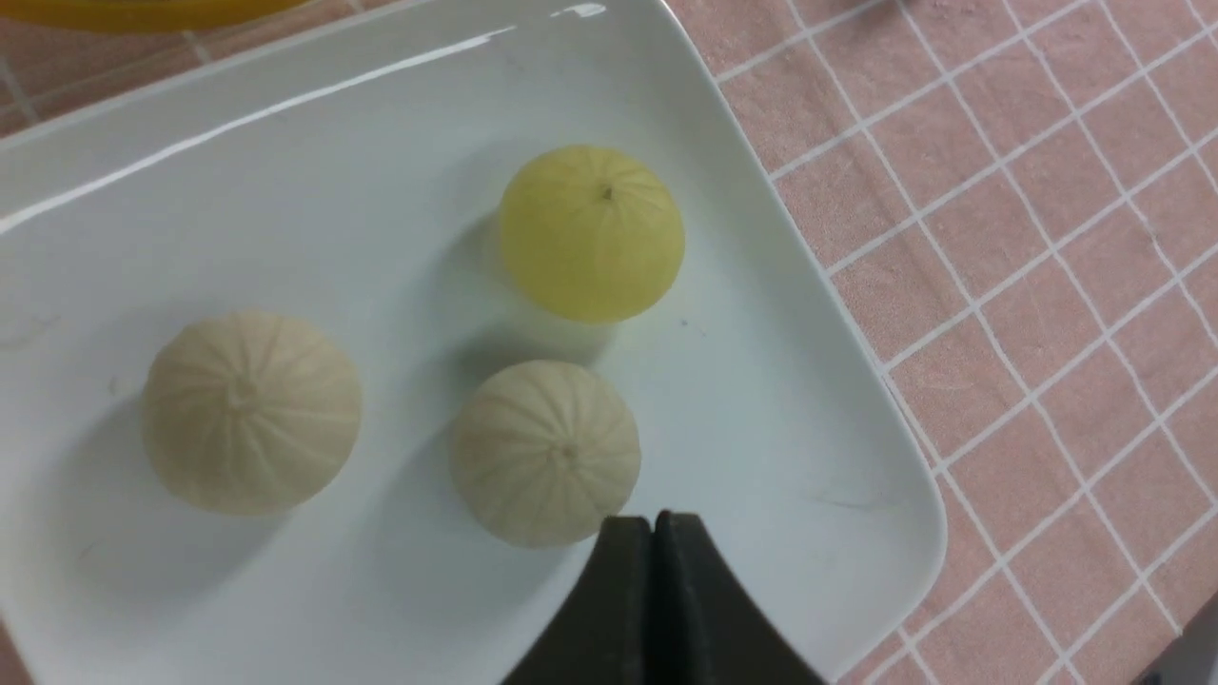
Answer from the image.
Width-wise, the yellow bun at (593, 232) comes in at 5 cm.
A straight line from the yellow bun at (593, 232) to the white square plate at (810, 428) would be 10 cm long.
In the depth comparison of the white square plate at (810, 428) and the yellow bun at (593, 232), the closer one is the yellow bun.
